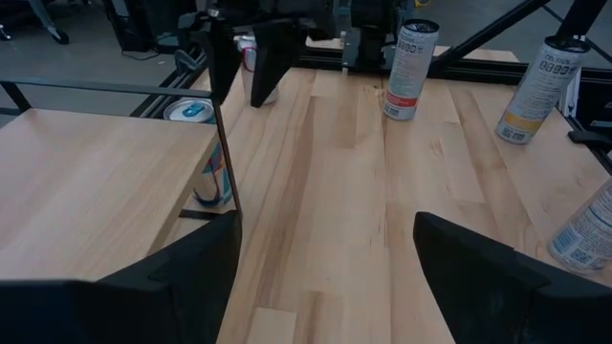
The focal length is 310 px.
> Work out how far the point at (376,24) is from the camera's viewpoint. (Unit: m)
0.610 metres from the camera.
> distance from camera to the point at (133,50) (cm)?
The camera is 283.9 centimetres from the point at (133,50).
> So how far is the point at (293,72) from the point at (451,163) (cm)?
Best guess: 38.9 centimetres.
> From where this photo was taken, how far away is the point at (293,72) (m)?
I'd estimate 0.681 metres.
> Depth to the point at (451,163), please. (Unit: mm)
The depth is 475 millimetres.
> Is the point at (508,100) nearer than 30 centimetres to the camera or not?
No
